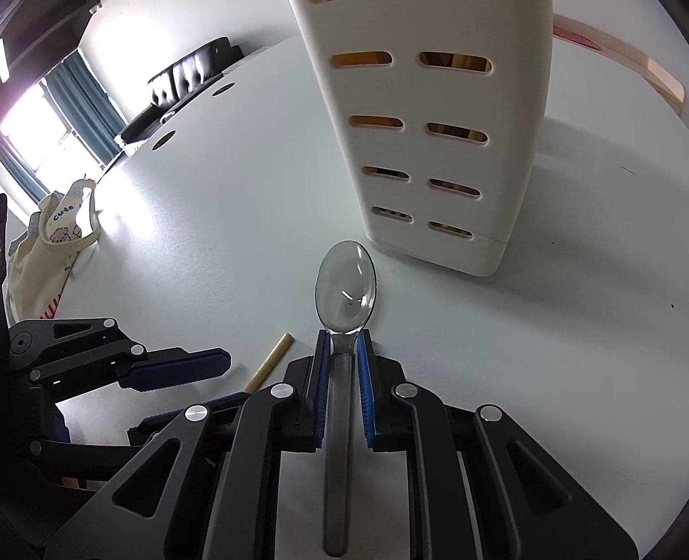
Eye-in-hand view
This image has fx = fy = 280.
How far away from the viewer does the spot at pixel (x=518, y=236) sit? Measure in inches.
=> 5.4in.
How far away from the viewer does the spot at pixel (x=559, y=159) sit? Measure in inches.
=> 6.1in.
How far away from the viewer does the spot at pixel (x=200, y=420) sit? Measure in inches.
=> 2.5in.
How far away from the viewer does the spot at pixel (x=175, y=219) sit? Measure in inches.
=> 9.0in.
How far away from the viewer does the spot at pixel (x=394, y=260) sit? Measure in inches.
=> 5.9in.
